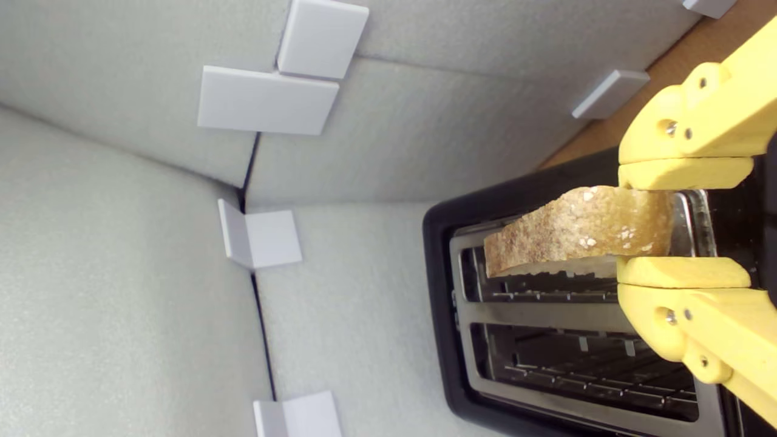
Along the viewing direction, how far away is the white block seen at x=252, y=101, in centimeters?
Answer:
44.0
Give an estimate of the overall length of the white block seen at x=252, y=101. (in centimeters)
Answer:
12.7
